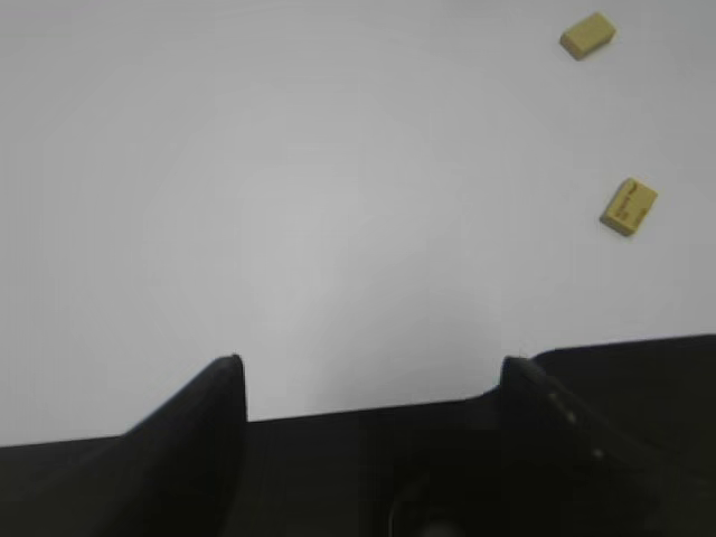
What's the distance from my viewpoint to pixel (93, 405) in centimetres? 32.3 cm
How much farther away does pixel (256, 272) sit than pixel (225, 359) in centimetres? 23.2 cm
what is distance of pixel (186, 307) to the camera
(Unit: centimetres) 34.0 cm
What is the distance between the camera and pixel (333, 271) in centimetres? 34.6 cm
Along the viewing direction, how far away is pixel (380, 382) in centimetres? 32.6 cm
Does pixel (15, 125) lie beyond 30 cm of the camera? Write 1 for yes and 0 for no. 1
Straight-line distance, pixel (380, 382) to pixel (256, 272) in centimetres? 10.2 cm
